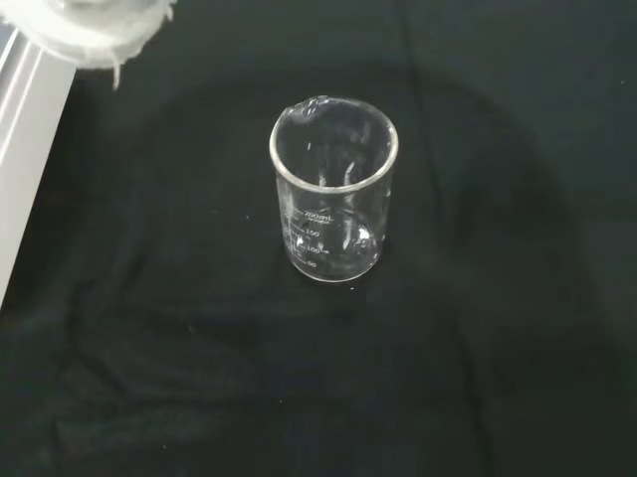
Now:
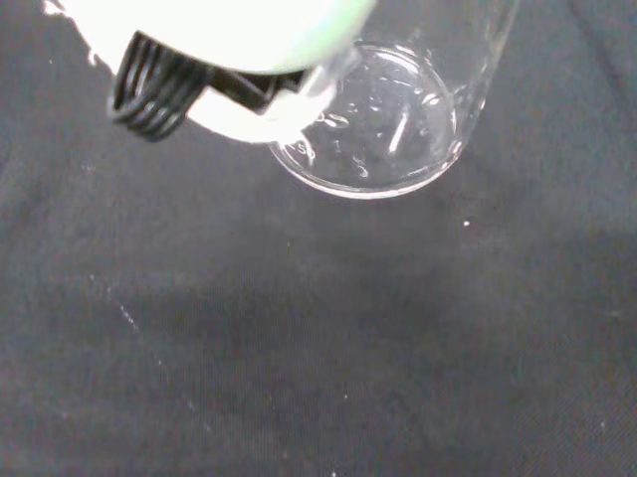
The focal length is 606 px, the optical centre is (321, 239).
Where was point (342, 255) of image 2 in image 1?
[291, 302]
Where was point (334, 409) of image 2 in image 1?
[282, 374]
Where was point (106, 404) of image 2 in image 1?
[182, 368]
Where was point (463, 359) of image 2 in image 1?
[339, 355]
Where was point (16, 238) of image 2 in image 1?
[132, 284]
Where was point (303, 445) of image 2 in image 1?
[267, 388]
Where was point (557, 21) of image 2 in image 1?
[420, 168]
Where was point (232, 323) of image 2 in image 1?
[238, 333]
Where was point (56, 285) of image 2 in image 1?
[154, 310]
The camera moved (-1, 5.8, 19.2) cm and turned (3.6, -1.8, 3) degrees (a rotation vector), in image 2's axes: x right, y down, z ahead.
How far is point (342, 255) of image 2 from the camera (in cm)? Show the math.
Same point in image 1: (291, 302)
Lens distortion: small
Without the rotation = (291, 302) rotated by (-3.6, 1.8, -3) degrees = (314, 342)
Parallax in y = 342 - 255 = 87 px
Pixels from centre = 342 - 239 = 103 px
Depth = (focal length * move down - pixels from centre * move ahead) / parallax = (606 * 5.8 - 103 * 19.2) / 87 = (3514.8 - 1977.6) / 87 = 1537.2 / 87 = 17.7 cm
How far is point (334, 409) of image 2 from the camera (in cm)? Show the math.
Same point in image 1: (282, 374)
Lens distortion: small
Without the rotation = (282, 374) rotated by (-3.6, 1.8, -3) degrees = (309, 416)
Parallax in x = 309 - 334 = -25 px
Pixels from centre = 309 - 321 = -12 px
Depth = (focal length * move right - pixels from centre * move ahead) / parallax = (606 * (-1) - (-12) * 19.2) / (-25) = (-606 - (-230.4)) / (-25) = -375.6 / (-25) = 15.0 cm
